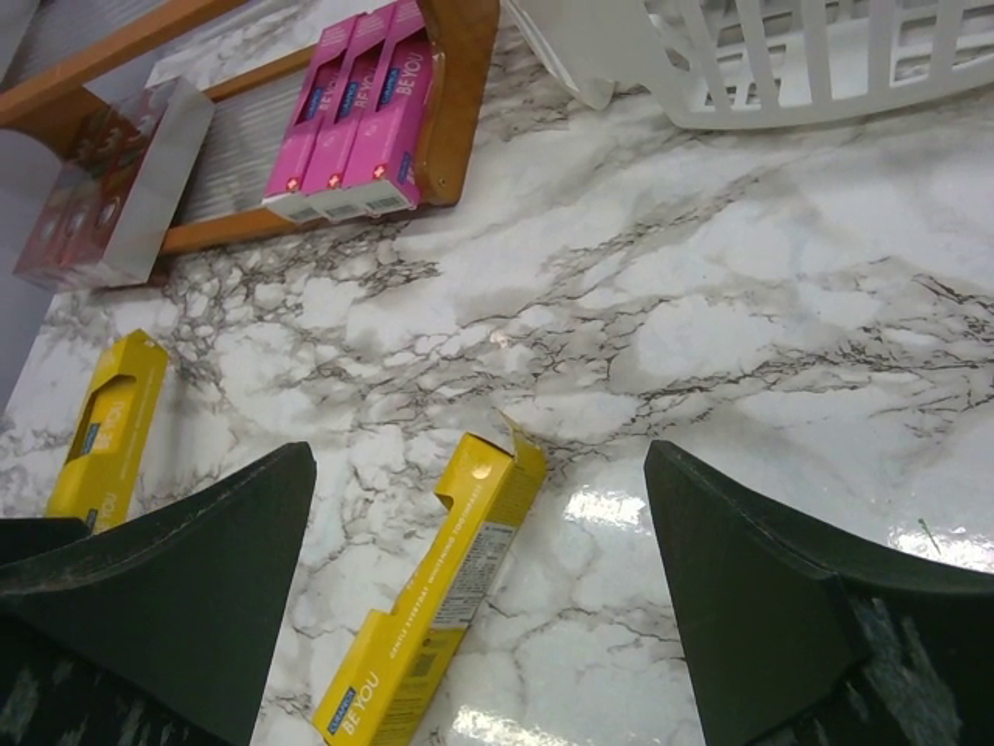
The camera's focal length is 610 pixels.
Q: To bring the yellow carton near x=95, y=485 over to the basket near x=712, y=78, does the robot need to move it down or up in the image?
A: up
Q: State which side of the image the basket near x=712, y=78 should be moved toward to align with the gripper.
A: left
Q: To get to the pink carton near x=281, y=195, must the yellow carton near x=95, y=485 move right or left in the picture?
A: right
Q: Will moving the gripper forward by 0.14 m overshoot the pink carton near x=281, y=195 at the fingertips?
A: no
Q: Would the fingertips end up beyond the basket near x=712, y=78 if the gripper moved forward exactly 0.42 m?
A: yes
